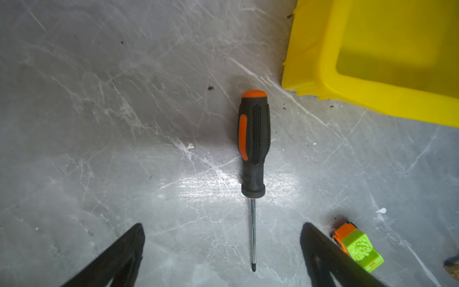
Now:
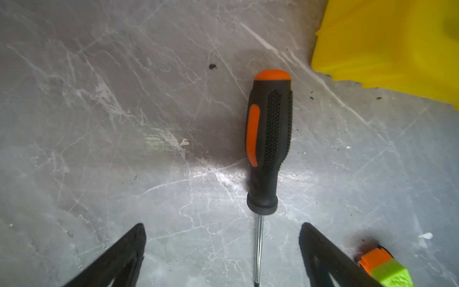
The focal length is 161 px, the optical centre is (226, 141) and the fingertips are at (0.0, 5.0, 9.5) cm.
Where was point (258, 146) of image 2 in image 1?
[247, 144]
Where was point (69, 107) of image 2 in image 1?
[98, 123]
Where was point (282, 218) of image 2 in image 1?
[270, 204]
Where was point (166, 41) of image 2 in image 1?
[175, 71]
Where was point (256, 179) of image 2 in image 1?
[247, 169]
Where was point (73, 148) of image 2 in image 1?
[98, 156]
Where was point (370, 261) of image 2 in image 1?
[341, 233]
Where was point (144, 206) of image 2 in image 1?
[157, 202]
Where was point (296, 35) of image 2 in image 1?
[269, 65]
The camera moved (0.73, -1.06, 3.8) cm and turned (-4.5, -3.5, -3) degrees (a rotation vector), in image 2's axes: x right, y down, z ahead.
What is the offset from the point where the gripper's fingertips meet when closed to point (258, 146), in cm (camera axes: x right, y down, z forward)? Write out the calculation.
Same point in image 1: (247, 144)
Lens distortion: small
Corrected for the turn = (247, 144) rotated by (4.5, 3.5, 3) degrees = (257, 133)
Disparity in y = 133 - 146 = -13 px
Pixels from centre = 133 - 141 = -8 px
Depth = (focal length · move down - pixels from centre · move ahead) / disparity = (161 · (-1.06) - (-8) · 3.8) / (-13) = (-170.66 - (-30.4)) / (-13) = -140.26 / (-13) = 10.8 cm
Right of the camera = (x - centre x) · depth / focal length = (258 - 226) · 10.8 / 161 = 2.1 cm
Down from the camera = (y - centre y) · depth / focal length = (146 - 141) · 10.8 / 161 = 0.3 cm
From the fingertips = (right, down, depth) - fingertips = (2.1, 0.3, 10.8) - (0.0, 5.0, 9.5) = (2.1, -4.7, 1.3) cm
Between the fingers? no
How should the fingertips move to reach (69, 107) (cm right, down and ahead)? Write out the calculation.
Same point in image 1: (98, 123)
Lens distortion: small
Corrected for the turn = (98, 123) rotated by (4.5, 3.5, 3) degrees = (113, 105)
Disparity in x = 113 - 69 = 44 px
Pixels from centre = 113 - 226 = -113 px
Depth = (focal length · move right - pixels from centre · move ahead) / disparity = (161 · 0.73 - (-113) · 3.8) / 44 = (117.53 - (-429.4)) / 44 = 546.93 / 44 = 12.4 cm
Right of the camera ≈ -12.1 cm
Down from the camera ≈ -2.4 cm
From the fingertips = (right, down, depth) - fingertips = (-12.1, -2.4, 12.4) - (0.0, 5.0, 9.5) = (-12.1, -7.4, 2.9) cm
Between the fingers? no
